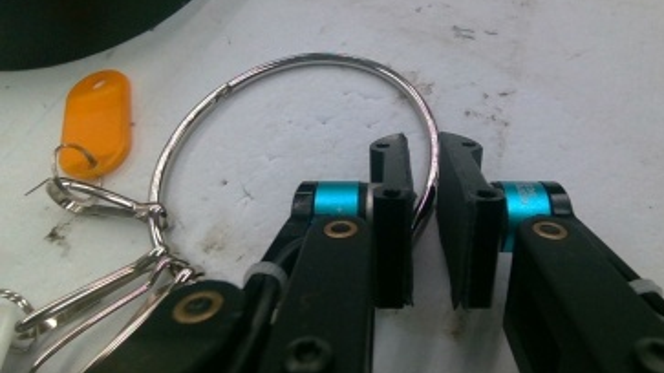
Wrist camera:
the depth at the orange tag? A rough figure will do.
Judging by eye, the orange tag is 0.14 m from the camera.
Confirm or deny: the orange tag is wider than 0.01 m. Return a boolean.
True
